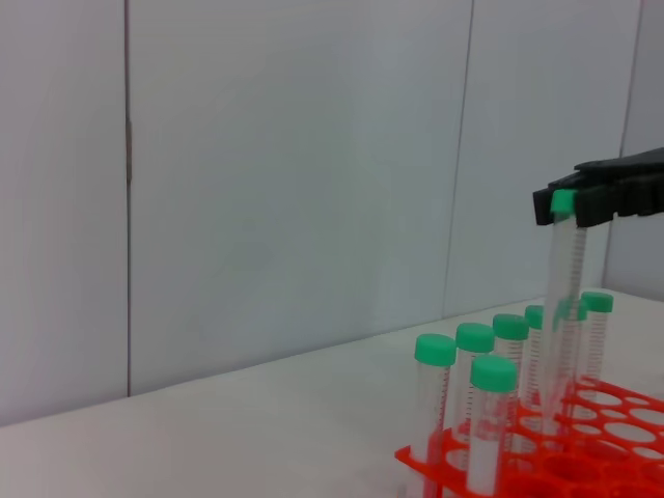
What's the range from the camera to the rack at pixel (623, 459)? Roughly is fine. Answer in a sentence. Answer: The depth is 35 centimeters.
What's the range from the camera to the spot at (310, 414)? Roughly is fine. Answer in a sentence. Answer: The depth is 50 centimeters.
What's the range from the camera to the spot at (321, 40)? Roughly is fine. Answer in a sentence. Answer: The depth is 58 centimeters.
What's the range from the camera to the spot at (317, 229)? Roughly is fine. Answer in a sentence. Answer: The depth is 63 centimeters.
What's the range from the camera to the spot at (218, 63)? Roughly is fine. Answer in a sentence. Answer: The depth is 53 centimeters.
